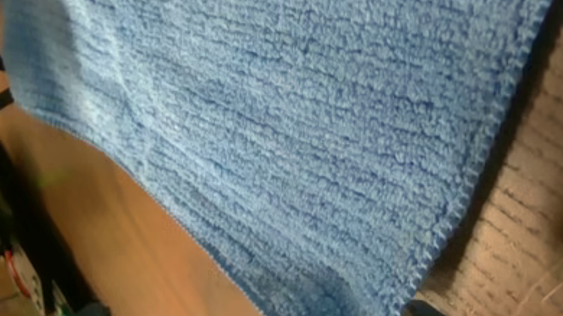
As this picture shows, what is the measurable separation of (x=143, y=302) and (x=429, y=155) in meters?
0.23

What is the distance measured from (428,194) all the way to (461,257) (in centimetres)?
1.8

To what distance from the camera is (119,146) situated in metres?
0.23

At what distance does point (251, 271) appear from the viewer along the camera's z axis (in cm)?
17.0

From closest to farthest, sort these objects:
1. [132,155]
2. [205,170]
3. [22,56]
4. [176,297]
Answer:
1. [205,170]
2. [132,155]
3. [176,297]
4. [22,56]

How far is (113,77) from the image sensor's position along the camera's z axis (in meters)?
0.21

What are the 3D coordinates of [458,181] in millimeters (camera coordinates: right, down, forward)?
(40, 5, 108)

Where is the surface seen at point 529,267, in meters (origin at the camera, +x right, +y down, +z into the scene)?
(0.054, 0.024, 0.106)

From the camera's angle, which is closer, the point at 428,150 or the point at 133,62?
the point at 428,150

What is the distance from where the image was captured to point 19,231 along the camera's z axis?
0.39 meters

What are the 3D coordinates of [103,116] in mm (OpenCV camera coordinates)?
(-91, -21, 233)

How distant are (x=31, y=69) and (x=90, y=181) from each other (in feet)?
0.25

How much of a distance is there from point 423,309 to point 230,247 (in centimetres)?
10.2

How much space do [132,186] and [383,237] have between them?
0.16 meters

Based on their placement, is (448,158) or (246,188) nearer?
(448,158)

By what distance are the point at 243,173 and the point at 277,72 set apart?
4.1cm

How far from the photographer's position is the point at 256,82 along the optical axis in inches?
5.83

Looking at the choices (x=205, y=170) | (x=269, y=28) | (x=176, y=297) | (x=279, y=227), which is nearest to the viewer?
(x=269, y=28)

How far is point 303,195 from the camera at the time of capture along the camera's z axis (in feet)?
0.48

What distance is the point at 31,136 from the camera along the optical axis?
1.171 ft

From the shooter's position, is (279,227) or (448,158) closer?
(448,158)

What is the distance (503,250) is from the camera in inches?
4.29

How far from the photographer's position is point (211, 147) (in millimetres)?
172
